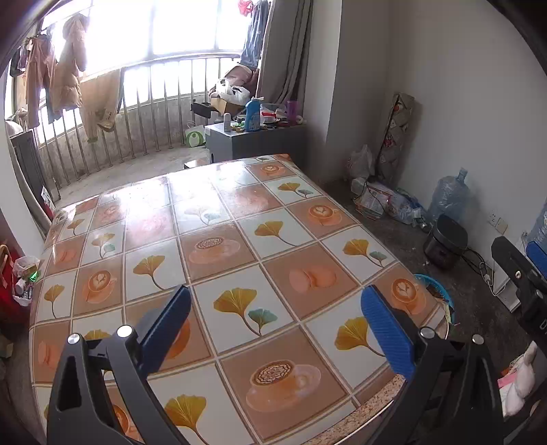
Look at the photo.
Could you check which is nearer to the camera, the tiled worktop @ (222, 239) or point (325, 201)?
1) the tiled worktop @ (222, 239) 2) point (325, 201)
1
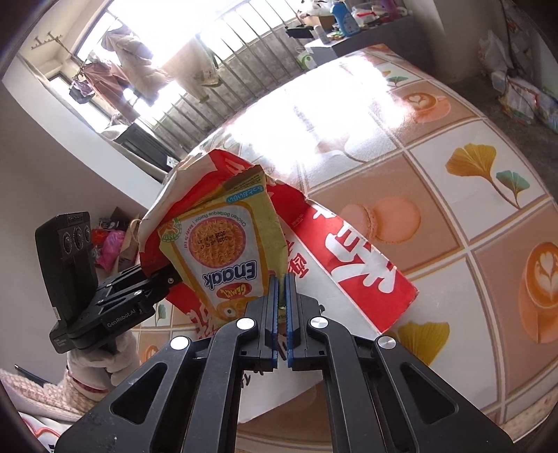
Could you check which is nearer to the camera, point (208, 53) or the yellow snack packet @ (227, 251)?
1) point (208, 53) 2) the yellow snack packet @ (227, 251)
2
